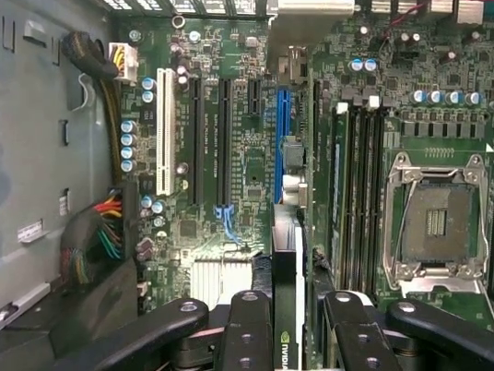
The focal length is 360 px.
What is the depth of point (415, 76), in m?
0.26
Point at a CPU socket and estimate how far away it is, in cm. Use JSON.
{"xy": [435, 243], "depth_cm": 26.8}
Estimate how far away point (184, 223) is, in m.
0.26
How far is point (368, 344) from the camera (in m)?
0.08
